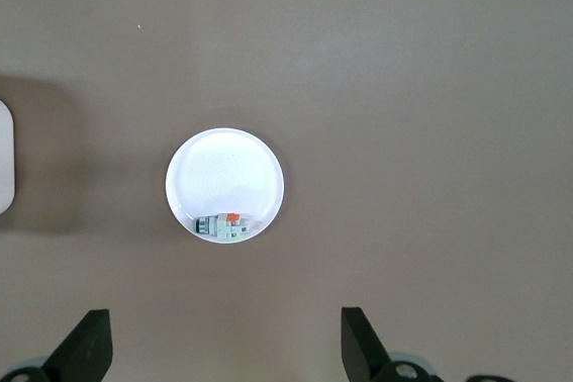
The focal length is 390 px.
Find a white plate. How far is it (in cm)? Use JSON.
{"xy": [223, 171], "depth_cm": 61.5}
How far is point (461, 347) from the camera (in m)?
0.672
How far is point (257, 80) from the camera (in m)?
0.595
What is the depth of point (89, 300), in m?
0.673
